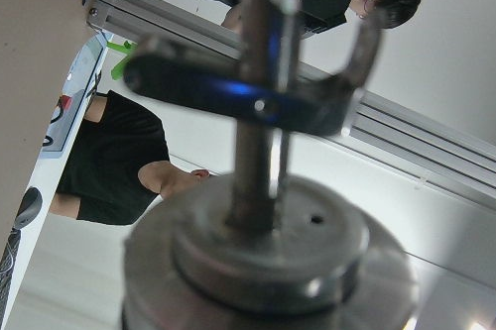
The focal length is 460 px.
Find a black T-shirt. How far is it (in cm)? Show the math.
Pixel: (115, 147)
Endpoints: (95, 221), (139, 105)
Span in the image = √((139 − 95)² + (221 − 105)²) = 124 px
Actual span ≈ 44.7 cm
Depth = focal length × actual span ÷ span in the image = 460 × 44.7 ÷ 124 = 165.8 cm
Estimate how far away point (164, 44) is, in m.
0.12
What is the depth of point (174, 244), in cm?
14.1
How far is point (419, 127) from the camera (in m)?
0.58
